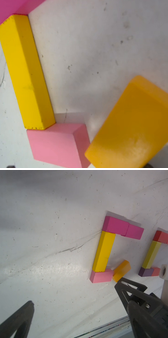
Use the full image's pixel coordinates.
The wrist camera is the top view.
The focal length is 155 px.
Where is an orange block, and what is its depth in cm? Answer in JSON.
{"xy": [138, 132], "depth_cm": 8.2}
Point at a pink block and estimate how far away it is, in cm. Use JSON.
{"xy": [59, 148], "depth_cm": 12.4}
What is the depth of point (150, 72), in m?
0.085
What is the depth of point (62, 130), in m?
0.121
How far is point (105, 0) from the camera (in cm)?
9.1
